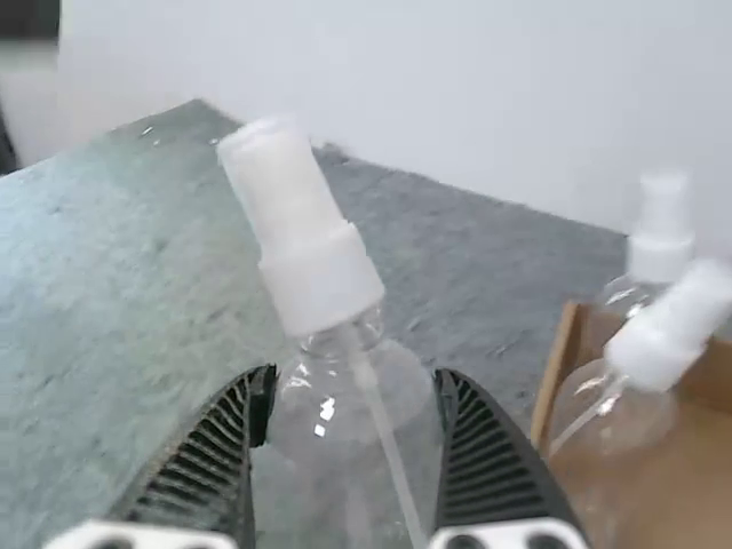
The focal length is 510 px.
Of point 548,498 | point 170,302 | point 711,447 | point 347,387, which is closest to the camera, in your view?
point 548,498

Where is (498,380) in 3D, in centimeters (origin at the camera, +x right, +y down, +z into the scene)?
(7.7, 6.7, 32.9)

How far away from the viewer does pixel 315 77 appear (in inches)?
22.56

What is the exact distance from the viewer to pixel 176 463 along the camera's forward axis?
0.302 ft

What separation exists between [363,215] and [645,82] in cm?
24.8

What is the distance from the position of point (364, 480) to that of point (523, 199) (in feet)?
1.349

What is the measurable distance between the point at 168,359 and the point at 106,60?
67.3cm

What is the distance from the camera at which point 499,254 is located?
0.428 meters

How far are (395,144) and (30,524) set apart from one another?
438 mm

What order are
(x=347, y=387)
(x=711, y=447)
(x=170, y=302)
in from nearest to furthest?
(x=347, y=387)
(x=711, y=447)
(x=170, y=302)

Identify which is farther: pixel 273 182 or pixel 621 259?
pixel 621 259

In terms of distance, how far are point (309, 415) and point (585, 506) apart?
181mm

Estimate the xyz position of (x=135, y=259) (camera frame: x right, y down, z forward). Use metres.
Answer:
(-0.209, -0.014, 0.449)

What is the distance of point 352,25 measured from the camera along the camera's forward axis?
0.507 m

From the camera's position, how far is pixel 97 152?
2.034ft

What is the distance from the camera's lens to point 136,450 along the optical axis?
0.996 ft

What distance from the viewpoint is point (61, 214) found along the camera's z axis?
517 mm

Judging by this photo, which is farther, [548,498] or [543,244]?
[543,244]

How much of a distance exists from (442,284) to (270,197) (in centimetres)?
30.9

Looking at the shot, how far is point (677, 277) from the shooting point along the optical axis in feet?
0.724

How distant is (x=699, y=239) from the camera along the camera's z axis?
41.3 centimetres

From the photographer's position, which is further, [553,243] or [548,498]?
[553,243]

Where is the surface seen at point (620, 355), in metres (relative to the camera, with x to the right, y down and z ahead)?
(0.087, 0.028, 0.185)
